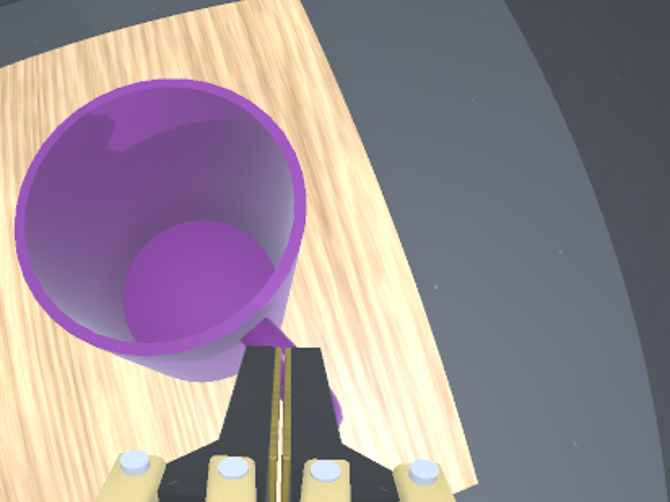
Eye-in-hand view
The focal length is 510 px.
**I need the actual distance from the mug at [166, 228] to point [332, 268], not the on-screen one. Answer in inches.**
3.0

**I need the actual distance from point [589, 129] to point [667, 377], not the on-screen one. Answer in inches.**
29.4

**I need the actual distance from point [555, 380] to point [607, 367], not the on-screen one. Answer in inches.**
1.3

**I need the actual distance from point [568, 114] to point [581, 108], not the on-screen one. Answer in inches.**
2.7

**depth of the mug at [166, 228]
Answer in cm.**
21.6

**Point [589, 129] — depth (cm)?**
138.1

